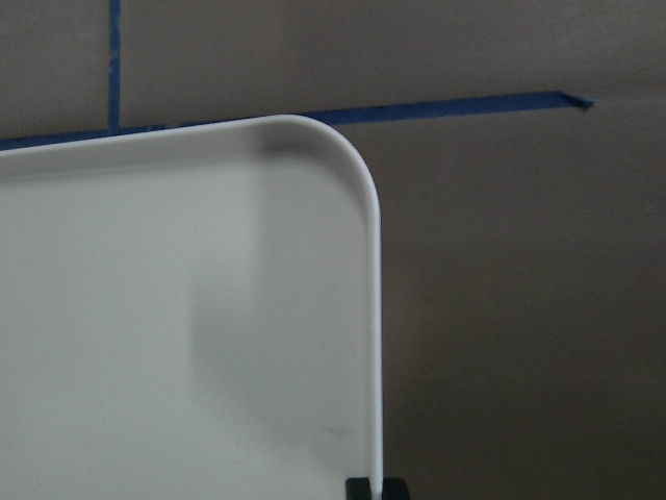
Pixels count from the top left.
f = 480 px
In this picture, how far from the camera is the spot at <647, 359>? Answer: 24.7cm
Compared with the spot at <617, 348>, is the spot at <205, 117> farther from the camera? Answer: yes
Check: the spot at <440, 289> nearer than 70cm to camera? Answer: yes
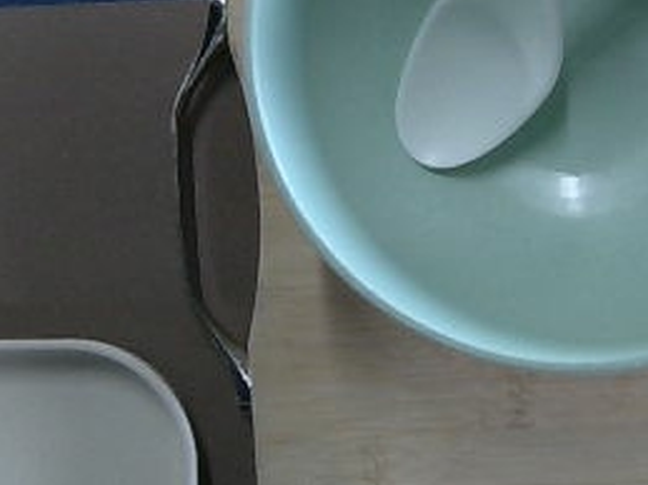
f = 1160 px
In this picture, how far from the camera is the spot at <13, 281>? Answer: 34.3cm
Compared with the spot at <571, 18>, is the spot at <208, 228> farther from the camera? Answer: yes
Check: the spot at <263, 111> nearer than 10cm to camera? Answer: no
